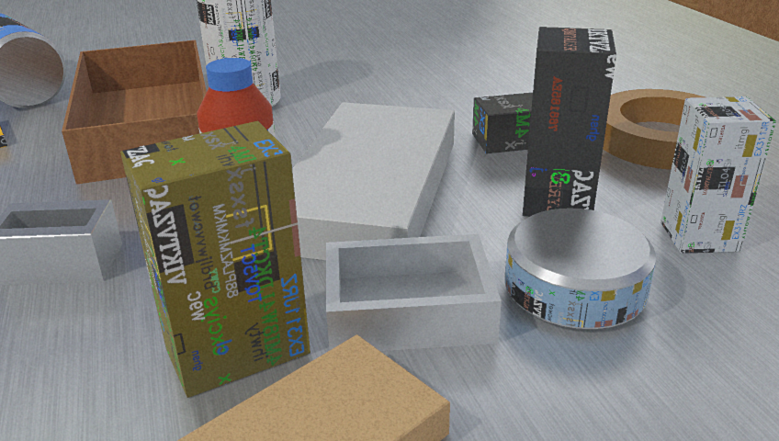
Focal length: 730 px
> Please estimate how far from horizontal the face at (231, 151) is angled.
0°
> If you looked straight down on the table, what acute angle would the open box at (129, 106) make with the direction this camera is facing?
15°
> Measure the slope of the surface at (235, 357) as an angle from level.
90°
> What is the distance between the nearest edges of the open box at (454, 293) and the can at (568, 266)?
1.4 centimetres
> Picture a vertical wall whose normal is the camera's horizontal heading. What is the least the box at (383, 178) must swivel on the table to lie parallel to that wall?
77°
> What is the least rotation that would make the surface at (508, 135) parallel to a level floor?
90°
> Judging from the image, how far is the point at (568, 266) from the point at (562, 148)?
11.2 centimetres
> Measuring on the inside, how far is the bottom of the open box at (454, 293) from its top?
2.2 centimetres
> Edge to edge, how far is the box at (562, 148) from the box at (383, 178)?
6.5 centimetres
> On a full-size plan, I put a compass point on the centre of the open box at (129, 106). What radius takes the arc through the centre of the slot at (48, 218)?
22.5 centimetres
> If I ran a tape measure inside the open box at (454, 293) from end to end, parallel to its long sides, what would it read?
7.9 centimetres
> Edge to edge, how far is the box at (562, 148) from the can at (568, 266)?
3.9 centimetres
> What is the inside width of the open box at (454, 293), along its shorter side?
5.3 centimetres
